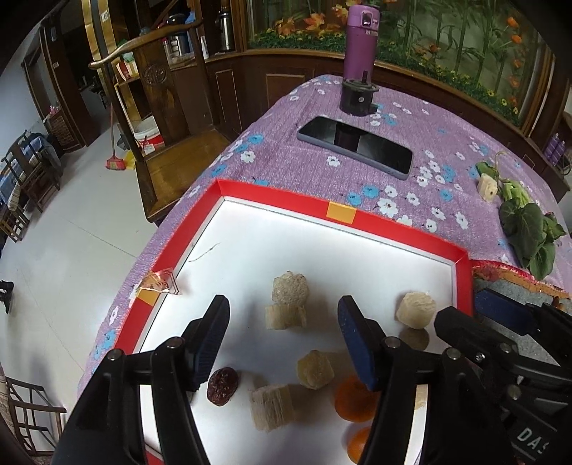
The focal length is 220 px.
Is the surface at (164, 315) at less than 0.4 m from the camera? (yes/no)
yes
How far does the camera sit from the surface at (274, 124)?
0.301 m
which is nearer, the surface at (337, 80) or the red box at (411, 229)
the red box at (411, 229)
